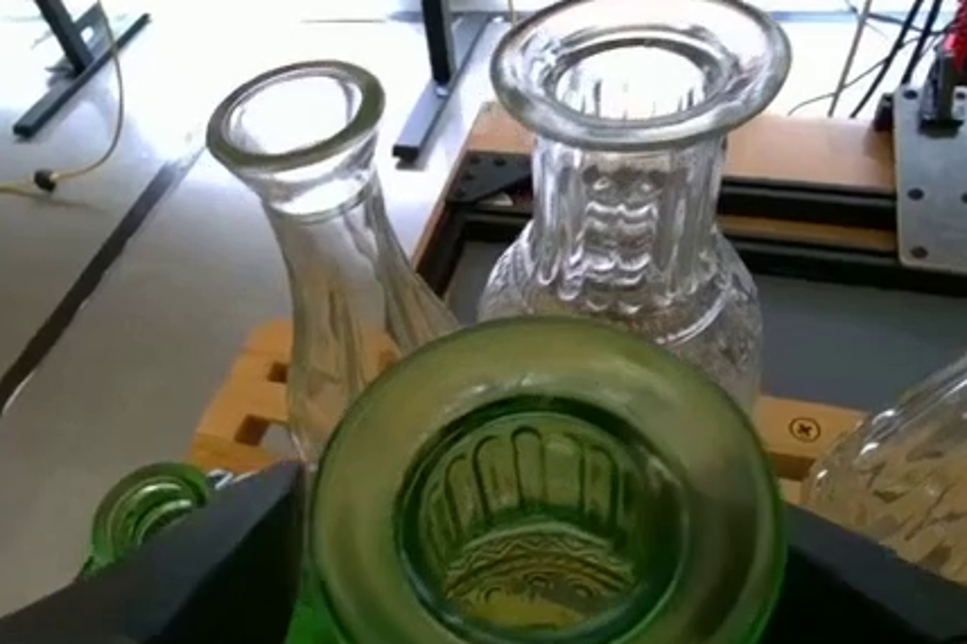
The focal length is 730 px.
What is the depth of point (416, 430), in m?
0.083
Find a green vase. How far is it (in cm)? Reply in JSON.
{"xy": [547, 543], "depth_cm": 8.6}
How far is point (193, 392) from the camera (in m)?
1.629
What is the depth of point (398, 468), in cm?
8.2
